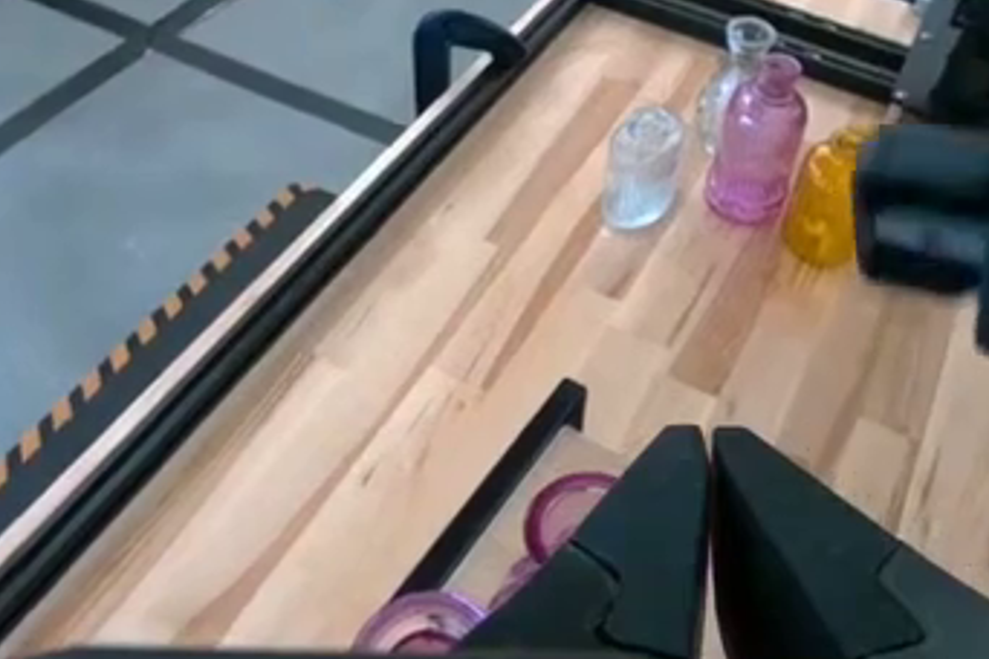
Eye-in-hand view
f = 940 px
Which image direction, right or left, takes a centred tool toward the pink vase located at (761, 122)? Return JSON. Answer: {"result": "right"}
Which way should the pink vase located at (761, 122) be pushed to move it toward the nearest side edge of the photo, right or left? Return JSON. Answer: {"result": "right"}
To get rid of the yellow vase located at (819, 215) with a single half-width crop, which side should I cut away, right or left? Return JSON. Answer: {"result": "right"}
